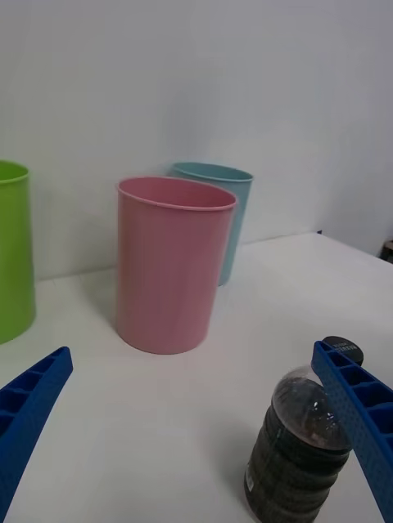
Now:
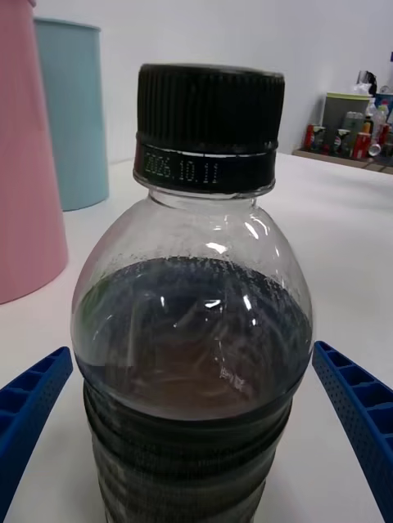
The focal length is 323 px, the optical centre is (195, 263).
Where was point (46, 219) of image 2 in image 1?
[208, 309]
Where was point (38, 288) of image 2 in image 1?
[191, 348]
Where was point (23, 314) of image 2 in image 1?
[185, 364]
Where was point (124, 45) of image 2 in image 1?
[259, 168]
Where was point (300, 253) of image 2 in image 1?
[370, 363]
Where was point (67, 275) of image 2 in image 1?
[207, 342]
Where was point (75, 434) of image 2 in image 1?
[223, 445]
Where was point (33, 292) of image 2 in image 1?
[189, 350]
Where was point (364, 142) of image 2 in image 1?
out of view
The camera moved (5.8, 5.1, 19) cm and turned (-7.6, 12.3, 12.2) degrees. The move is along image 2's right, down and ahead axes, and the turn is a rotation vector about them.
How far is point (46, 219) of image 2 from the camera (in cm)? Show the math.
Same point in image 1: (208, 309)
Lens distortion: small
Without the rotation = (208, 309) rotated by (7.6, -12.3, -12.2) degrees = (144, 270)
Shift in x = 144 − 46 = 98 px
Pixels from centre = 144 − 195 = -51 px
Depth = (focal length × move right − pixels from centre × move ahead) ÷ shift = (323 × 5.8 − (-51) × 19) ÷ 98 = (1873.4 − (-969)) ÷ 98 = 2842.4 ÷ 98 = 29.0 cm
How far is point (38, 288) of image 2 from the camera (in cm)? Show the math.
Same point in image 1: (191, 348)
Lens distortion: small
Without the rotation = (191, 348) rotated by (7.6, -12.3, -12.2) degrees = (136, 311)
Shift in x = 136 − 38 = 98 px
Pixels from centre = 136 − 195 = -59 px
Depth = (focal length × move right − pixels from centre × move ahead) ÷ shift = (323 × 5.8 − (-59) × 19) ÷ 98 = (1873.4 − (-1121)) ÷ 98 = 2994.4 ÷ 98 = 30.6 cm
